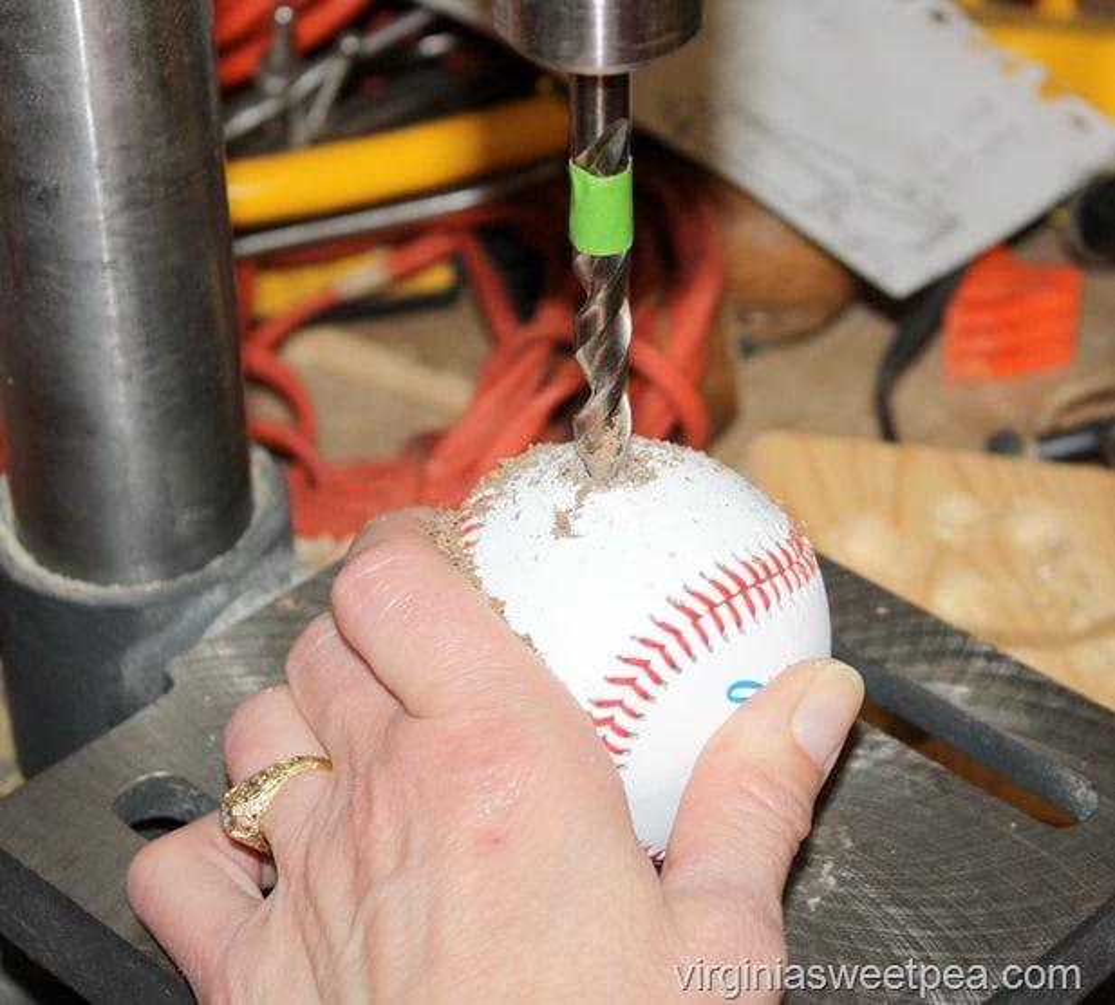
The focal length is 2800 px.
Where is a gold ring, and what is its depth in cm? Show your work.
Pixel: (259, 799)
Edges: (224, 832), (309, 756)
Size in the image = sqrt((309 - 224)^2 + (832 - 756)^2) = 114 px
Actual size ≈ 2.0 cm
Depth = focal length * actual size / size in the image = 2800 * 2.0 / 114 = 49.1 cm
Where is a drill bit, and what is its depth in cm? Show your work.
Pixel: (602, 273)
Edges: (599, 78), (606, 479)
Size in the image = sqrt((606 - 599)^2 + (479 - 78)^2) = 401 px
Actual size ≈ 6.9 cm
Depth = focal length * actual size / size in the image = 2800 * 6.9 / 401 = 48.2 cm
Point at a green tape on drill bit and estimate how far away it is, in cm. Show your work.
Pixel: (600, 212)
Edges: (599, 176), (604, 253)
Size in the image = sqrt((604 - 599)^2 + (253 - 176)^2) = 77 px
Actual size ≈ 1.3 cm
Depth = focal length * actual size / size in the image = 2800 * 1.3 / 77 = 47.3 cm
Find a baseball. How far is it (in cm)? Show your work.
Pixel: (646, 597)
Edges: (523, 456), (740, 702)
Size in the image = sqrt((740 - 523)^2 + (702 - 456)^2) = 328 px
Actual size ≈ 5.7 cm
Depth = focal length * actual size / size in the image = 2800 * 5.7 / 328 = 48.7 cm
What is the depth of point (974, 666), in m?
0.578
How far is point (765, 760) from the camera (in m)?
0.476
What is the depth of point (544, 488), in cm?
49.9
